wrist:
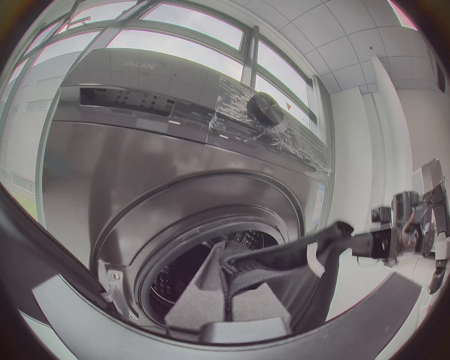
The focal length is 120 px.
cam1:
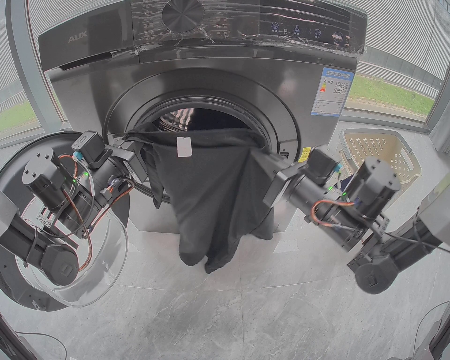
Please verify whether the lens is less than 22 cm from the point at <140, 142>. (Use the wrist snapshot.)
yes
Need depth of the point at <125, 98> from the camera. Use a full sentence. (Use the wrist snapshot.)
The point at <125, 98> appears at a camera distance of 9.1 cm.
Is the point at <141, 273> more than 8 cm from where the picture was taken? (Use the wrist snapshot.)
yes
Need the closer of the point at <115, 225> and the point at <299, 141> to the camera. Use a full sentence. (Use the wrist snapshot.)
Looking at the point at <115, 225> and the point at <299, 141>, the camera sits closer to the point at <115, 225>.
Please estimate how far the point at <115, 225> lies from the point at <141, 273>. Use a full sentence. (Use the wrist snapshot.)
A straight line from the point at <115, 225> to the point at <141, 273> would be 7.4 cm long.
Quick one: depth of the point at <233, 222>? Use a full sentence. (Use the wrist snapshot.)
Judging by eye, the point at <233, 222> is 16.8 cm from the camera.
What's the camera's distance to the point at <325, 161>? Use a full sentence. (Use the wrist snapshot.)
Looking through the camera, the point at <325, 161> is about 27.5 cm away.
